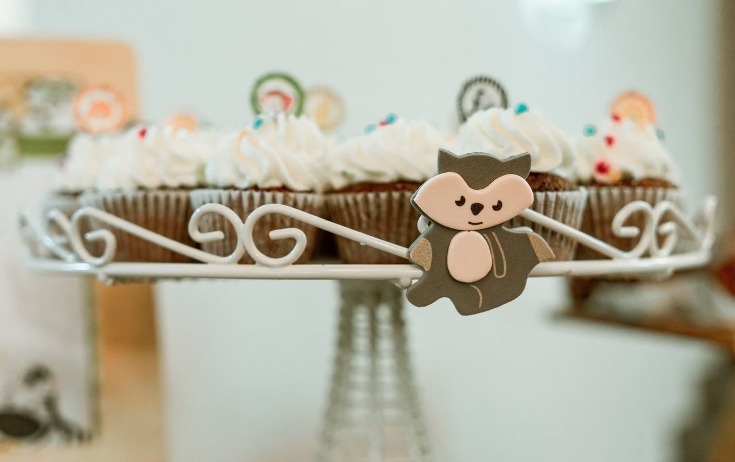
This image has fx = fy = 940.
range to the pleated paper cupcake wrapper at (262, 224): 48.5 centimetres
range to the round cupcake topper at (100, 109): 57.9 centimetres
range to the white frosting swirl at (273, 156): 48.4 centimetres
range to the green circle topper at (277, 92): 52.5 centimetres
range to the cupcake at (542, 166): 48.1 centimetres
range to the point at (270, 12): 73.4 centimetres
